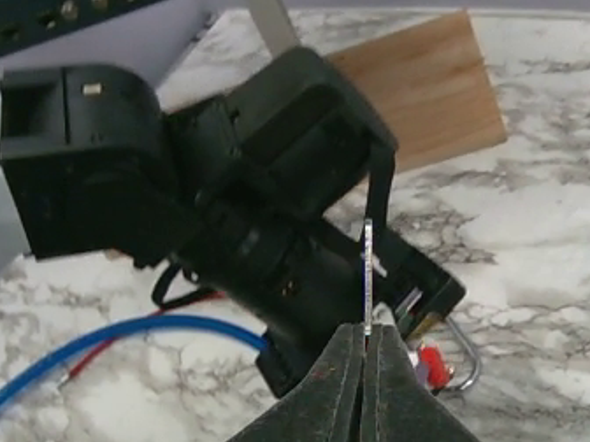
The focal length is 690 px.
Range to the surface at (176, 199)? The surface at (176, 199) sits about 12.0 inches away.
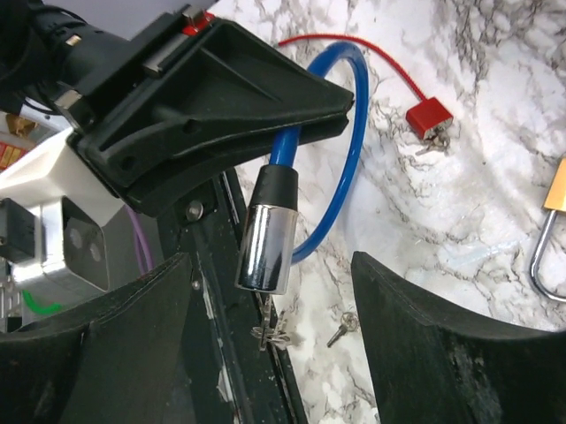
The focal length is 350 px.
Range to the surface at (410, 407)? The surface at (410, 407) sits about 3.1 inches away.
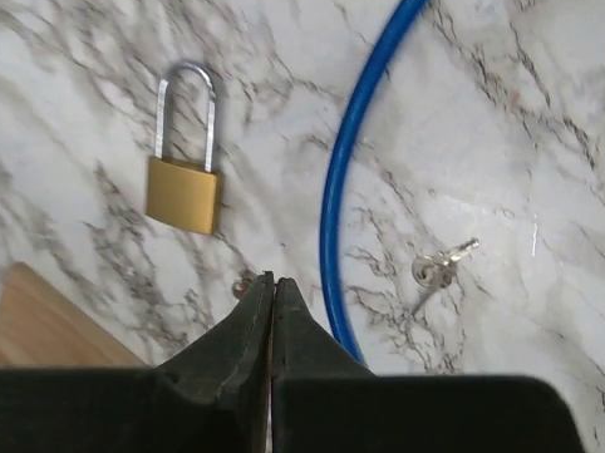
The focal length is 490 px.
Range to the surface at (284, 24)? The surface at (284, 24) sits about 11.7 inches away.
